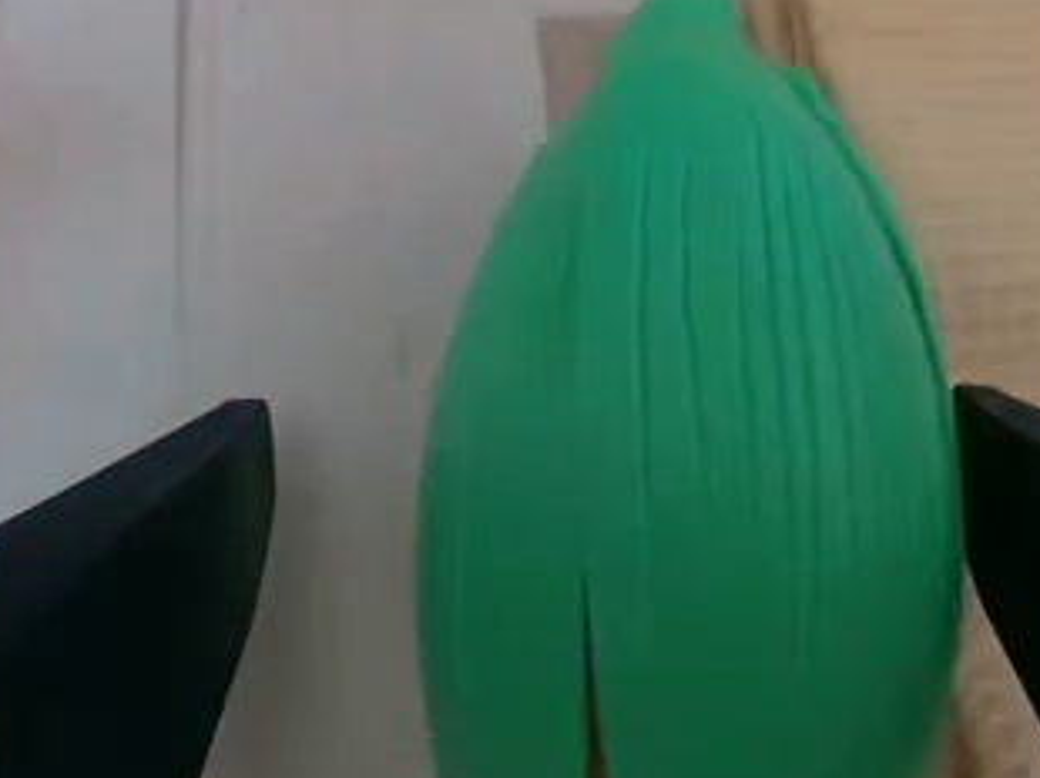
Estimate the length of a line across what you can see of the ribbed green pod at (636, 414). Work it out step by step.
Real size ≈ 4.4 cm
Edges: (434, 414), (947, 414)
Size in pixels = 947 - 434 = 513 px
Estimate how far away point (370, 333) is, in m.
0.123
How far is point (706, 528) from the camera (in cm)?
8.3
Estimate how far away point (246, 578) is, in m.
0.097
